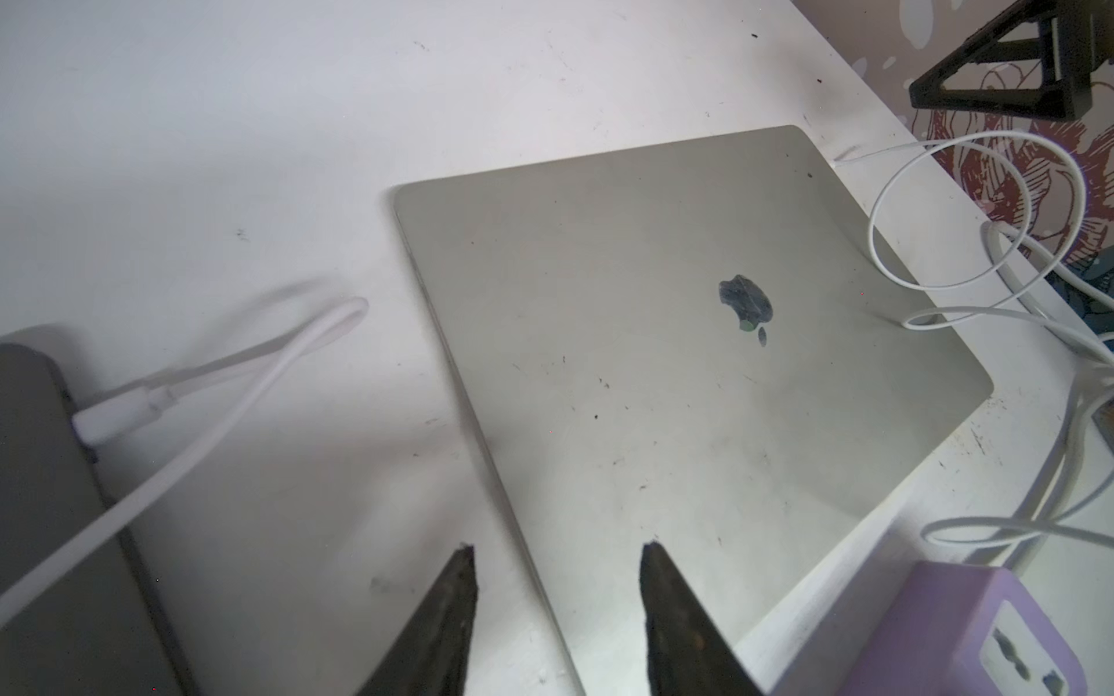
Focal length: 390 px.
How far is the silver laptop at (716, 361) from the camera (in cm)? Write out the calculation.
Physical span ≈ 21.2 cm
Edges: (631, 150), (803, 575)
Span in the image = √((803 − 631)² + (575 − 150)²) = 458 px
Depth = focal length × physical span / span in the image = 390 × 21.2 / 458 = 18.1 cm
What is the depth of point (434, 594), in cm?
7.6
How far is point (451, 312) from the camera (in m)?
0.157
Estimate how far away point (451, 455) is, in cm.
14.7
